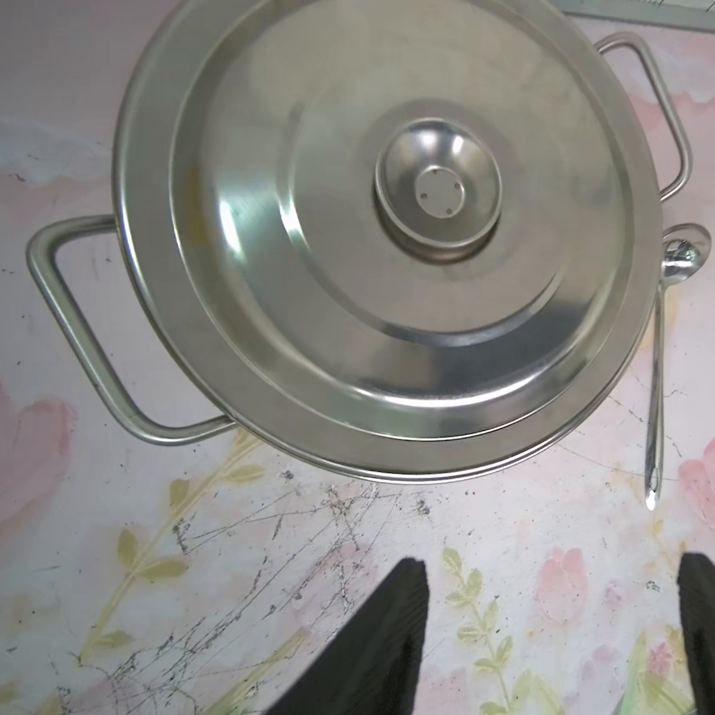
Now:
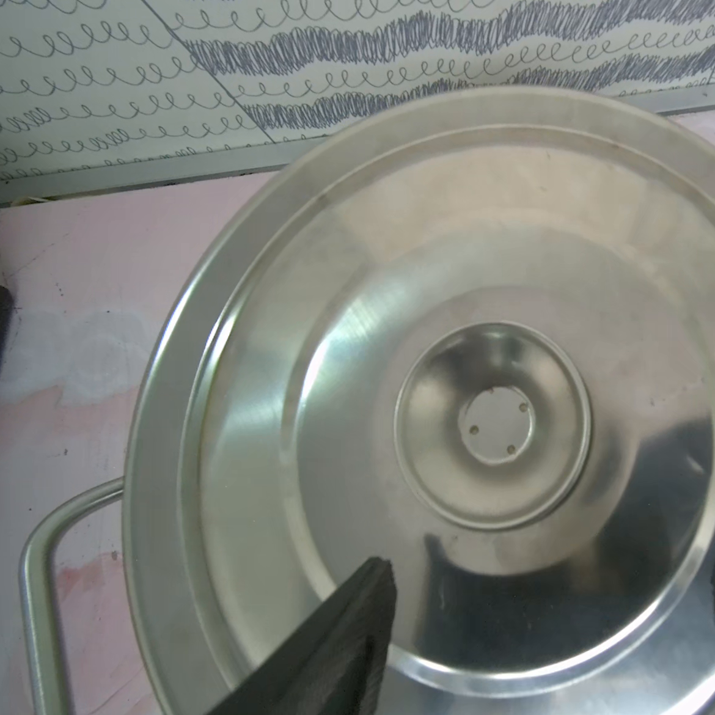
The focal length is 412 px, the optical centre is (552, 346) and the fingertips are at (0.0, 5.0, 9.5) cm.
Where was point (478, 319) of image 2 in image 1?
[431, 117]
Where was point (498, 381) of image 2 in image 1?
[442, 165]
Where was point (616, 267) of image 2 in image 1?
[519, 104]
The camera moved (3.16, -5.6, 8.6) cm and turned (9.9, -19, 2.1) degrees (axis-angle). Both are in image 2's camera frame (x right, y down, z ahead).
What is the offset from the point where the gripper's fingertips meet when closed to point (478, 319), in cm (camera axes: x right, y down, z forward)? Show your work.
In image 1: (431, 117)
Lens distortion: small, but non-square pixels can throw off triangulation
Estimated depth ~ 13.7 cm
Right of the camera = (x - centre x) * depth / focal length = (478 - 552) * 13.7 / 412 = -2.5 cm
Down from the camera = (y - centre y) * depth / focal length = (319 - 346) * 13.7 / 412 = -0.9 cm
From the fingertips = (right, down, depth) - fingertips = (-2.5, -0.9, 13.7) - (0.0, 5.0, 9.5) = (-2.5, -5.9, 4.2) cm
If I closed now, would that point be between the fingertips? no
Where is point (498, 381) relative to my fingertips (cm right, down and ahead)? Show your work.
In image 1: (442, 165)
Lens distortion: small, but non-square pixels can throw off triangulation
Estimated depth ~ 13.4 cm
Right of the camera = (x - centre x) * depth / focal length = (498 - 552) * 13.4 / 412 = -1.8 cm
Down from the camera = (y - centre y) * depth / focal length = (381 - 346) * 13.4 / 412 = 1.1 cm
From the fingertips = (right, down, depth) - fingertips = (-1.8, 1.1, 13.4) - (0.0, 5.0, 9.5) = (-1.8, -3.9, 3.9) cm
If I closed now, would that point be between the fingertips? no
